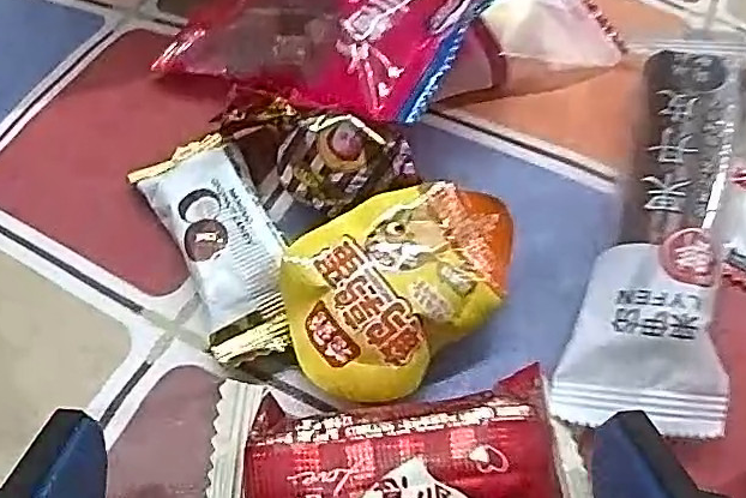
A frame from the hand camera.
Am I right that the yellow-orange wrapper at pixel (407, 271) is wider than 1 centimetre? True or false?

True

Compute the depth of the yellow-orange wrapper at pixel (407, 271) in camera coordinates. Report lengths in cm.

12.9 centimetres from the camera.

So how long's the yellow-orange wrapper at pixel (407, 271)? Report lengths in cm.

4.7 centimetres, roughly.

